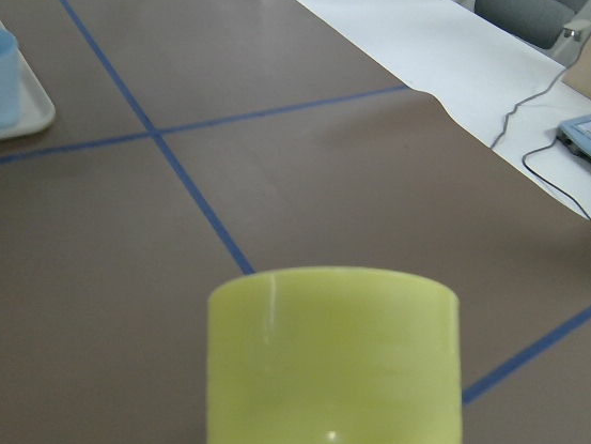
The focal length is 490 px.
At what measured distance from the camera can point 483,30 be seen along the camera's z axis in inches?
51.01

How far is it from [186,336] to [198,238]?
0.104 m

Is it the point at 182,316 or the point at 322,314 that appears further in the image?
the point at 182,316

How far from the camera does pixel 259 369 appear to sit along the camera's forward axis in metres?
0.120

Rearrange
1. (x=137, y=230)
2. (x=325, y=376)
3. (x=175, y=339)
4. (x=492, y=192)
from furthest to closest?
(x=492, y=192), (x=137, y=230), (x=175, y=339), (x=325, y=376)

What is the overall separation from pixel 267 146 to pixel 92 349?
0.306m

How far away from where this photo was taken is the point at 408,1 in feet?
4.433

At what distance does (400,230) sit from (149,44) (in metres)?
0.442

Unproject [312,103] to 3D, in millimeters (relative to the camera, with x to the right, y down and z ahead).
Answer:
(23, -157, 660)

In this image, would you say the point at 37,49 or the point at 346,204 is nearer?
the point at 346,204

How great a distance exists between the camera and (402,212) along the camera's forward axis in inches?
20.91

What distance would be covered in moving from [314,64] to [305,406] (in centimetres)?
68.6

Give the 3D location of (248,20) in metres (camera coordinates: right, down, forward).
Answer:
(-0.077, -0.327, 0.810)

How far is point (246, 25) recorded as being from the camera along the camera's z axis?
79.4 centimetres

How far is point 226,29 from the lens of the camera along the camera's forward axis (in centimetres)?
77.1

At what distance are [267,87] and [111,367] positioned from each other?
44.0 cm

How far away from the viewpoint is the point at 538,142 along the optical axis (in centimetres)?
91.8

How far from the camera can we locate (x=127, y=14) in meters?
0.742

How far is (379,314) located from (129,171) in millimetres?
423

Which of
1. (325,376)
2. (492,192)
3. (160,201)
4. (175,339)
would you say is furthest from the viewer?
(492,192)

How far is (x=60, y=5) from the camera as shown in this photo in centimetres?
72.3

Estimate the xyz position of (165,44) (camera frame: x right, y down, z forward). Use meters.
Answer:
(-0.184, -0.250, 0.698)

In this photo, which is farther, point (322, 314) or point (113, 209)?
point (113, 209)
